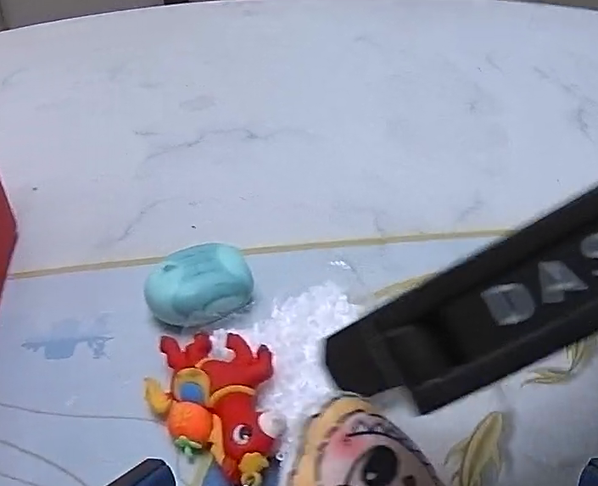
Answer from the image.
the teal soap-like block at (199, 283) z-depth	21.9 cm
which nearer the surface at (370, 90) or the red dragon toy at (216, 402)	the red dragon toy at (216, 402)
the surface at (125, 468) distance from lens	18.6 cm
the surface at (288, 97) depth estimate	35.9 cm
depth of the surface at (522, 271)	8.2 cm
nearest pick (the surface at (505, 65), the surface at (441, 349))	the surface at (441, 349)
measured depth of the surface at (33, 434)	19.6 cm
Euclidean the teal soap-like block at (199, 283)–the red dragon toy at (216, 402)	4.8 cm
